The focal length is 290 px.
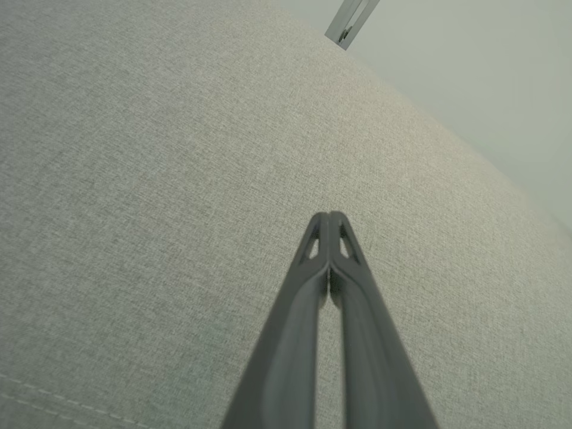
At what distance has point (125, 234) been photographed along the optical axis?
0.515 ft

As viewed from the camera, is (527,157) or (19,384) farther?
(527,157)

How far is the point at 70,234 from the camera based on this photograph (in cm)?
14.8

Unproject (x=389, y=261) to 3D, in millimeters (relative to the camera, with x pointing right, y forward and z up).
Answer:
(76, 207, -34)

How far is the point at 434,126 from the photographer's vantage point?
389 mm

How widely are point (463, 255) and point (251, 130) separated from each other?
212 mm

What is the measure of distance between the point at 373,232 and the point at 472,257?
112 mm

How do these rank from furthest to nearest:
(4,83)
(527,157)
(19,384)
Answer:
(527,157), (4,83), (19,384)

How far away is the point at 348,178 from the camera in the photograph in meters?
0.230

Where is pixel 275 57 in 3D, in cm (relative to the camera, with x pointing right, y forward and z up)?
(-1.1, 28.4, 15.7)

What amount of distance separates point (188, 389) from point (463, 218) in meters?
0.269

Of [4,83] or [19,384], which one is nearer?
[19,384]

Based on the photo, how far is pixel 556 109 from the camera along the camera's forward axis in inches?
23.70

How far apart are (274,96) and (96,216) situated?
0.161 meters

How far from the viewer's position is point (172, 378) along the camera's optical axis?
0.144 metres

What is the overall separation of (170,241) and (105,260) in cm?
3.0

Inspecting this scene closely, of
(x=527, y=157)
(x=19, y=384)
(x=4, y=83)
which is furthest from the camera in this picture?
(x=527, y=157)

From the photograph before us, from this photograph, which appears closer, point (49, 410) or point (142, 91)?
point (49, 410)

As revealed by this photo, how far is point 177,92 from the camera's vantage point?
20.7cm

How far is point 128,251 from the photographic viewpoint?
0.507 feet

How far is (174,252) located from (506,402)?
26.1cm

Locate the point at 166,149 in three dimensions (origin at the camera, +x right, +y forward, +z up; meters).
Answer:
(-0.073, 0.184, 0.040)

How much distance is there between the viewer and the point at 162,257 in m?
0.159
